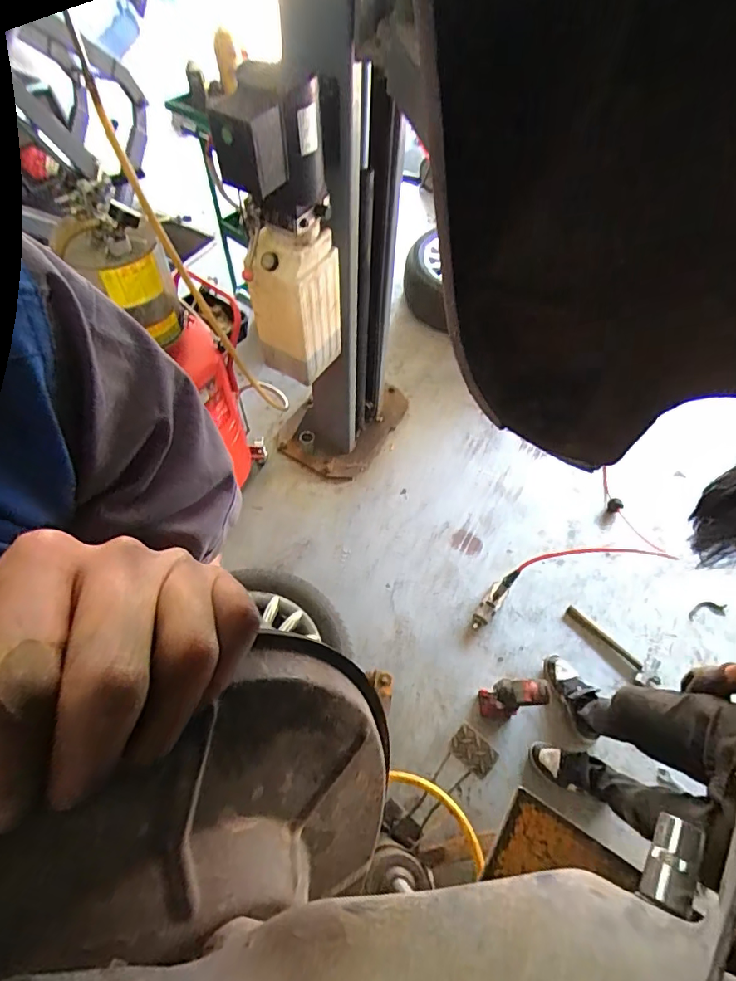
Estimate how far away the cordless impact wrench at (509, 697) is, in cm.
154.3
